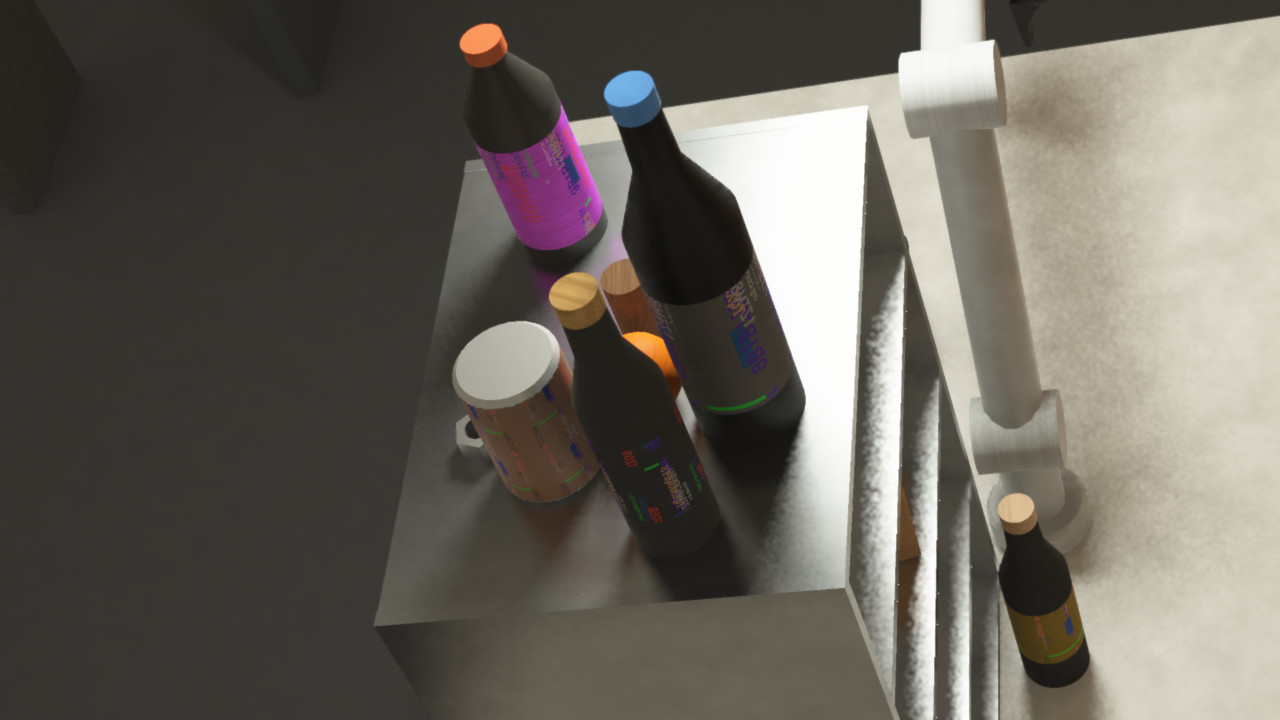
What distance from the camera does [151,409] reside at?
3731mm

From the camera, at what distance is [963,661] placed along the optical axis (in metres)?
1.952

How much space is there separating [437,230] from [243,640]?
2.606 feet

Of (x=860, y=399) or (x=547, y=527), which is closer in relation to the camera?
(x=547, y=527)

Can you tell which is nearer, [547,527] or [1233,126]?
[547,527]

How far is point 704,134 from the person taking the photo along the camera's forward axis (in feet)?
5.864

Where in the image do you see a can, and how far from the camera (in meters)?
(525, 410), 1.520 meters

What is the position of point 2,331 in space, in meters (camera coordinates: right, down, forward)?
(-1.071, -0.048, 3.955)

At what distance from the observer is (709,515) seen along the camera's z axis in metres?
1.527

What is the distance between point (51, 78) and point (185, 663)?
1.346m

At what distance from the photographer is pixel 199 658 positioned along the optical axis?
132.67 inches

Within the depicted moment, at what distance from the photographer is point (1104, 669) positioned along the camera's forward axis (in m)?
2.096

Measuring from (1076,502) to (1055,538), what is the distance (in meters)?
0.042

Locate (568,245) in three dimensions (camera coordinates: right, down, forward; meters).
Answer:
(-0.052, -0.084, 1.729)

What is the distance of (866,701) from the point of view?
5.184 feet

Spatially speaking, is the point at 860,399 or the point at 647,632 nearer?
the point at 647,632

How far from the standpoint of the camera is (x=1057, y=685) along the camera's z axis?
6.871 ft

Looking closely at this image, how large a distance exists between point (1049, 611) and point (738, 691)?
511mm
